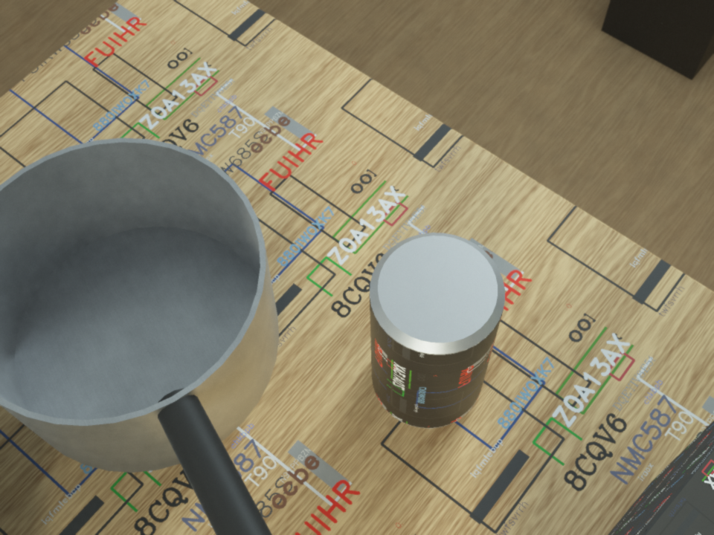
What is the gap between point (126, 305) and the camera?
0.57m

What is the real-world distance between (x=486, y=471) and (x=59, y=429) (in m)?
0.23

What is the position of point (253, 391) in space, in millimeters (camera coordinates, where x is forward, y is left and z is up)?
(527, 60, -72)

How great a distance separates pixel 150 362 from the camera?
0.56 metres

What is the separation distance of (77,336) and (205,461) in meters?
0.18

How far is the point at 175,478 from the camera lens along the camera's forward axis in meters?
0.53

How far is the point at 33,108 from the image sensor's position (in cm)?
65.4

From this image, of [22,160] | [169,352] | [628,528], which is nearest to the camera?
[628,528]

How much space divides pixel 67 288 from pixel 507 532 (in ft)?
1.01

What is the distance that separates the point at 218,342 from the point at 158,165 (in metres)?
0.11

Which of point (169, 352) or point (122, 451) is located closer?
point (122, 451)

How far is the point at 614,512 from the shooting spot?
0.51 m

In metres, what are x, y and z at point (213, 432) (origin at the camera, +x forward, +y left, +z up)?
(0.443, 0.069, -0.079)

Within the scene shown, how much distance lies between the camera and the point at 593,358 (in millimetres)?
556

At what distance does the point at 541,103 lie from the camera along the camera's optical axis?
177.1cm

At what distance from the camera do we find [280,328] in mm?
570

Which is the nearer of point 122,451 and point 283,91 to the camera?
point 122,451
